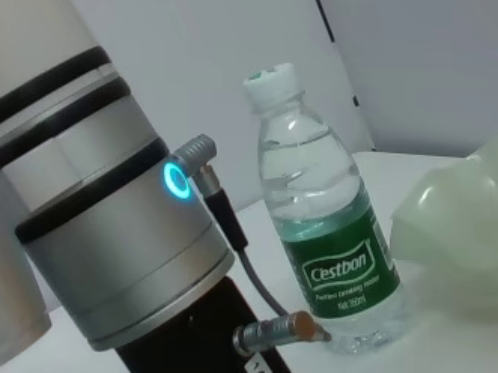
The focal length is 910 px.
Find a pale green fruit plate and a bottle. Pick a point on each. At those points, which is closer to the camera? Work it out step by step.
Pale green fruit plate: pixel (459, 224), depth ≈ 61.5 cm
Bottle: pixel (315, 194), depth ≈ 52.4 cm
Comparison: 52.4 < 61.5
Closer: bottle
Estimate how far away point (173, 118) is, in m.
0.933
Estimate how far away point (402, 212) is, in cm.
60.3
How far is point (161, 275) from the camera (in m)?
0.287
